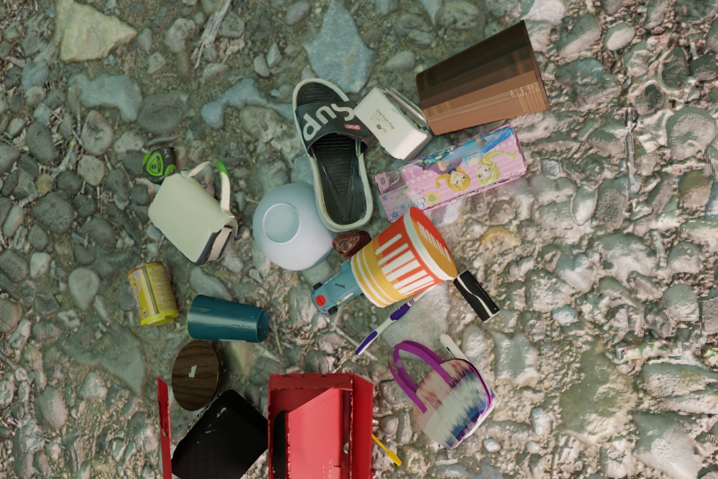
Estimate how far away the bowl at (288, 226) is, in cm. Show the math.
Opposite edges: (293, 182), (294, 271)
True size ≈ 14.6 cm
Apparent size = √((294 − 293)² + (271 − 182)²) = 89 px
Focal length ≈ 610 px
Distance = focal length × true size ÷ apparent size = 610 × 14.6 ÷ 89 = 100.1 cm
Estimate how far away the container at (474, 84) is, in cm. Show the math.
Opposite edges: (419, 101), (538, 65)
True size ≈ 18.5 cm
Apparent size = √((538 − 419)² + (101 − 65)²) = 124 px
Distance = focal length × true size ÷ apparent size = 610 × 18.5 ÷ 124 = 91.0 cm
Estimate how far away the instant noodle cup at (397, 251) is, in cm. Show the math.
Opposite edges: (360, 289), (441, 236)
True size ≈ 14.8 cm
Apparent size = √((441 − 360)² + (289 − 236)²) = 97 px
Distance = focal length × true size ÷ apparent size = 610 × 14.8 ÷ 97 = 93.1 cm
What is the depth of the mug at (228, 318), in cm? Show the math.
Opposite edges: (187, 316), (269, 321)
True size ≈ 14.0 cm
Apparent size = √((269 − 187)² + (321 − 316)²) = 82 px
Distance = focal length × true size ÷ apparent size = 610 × 14.0 ÷ 82 = 104.1 cm
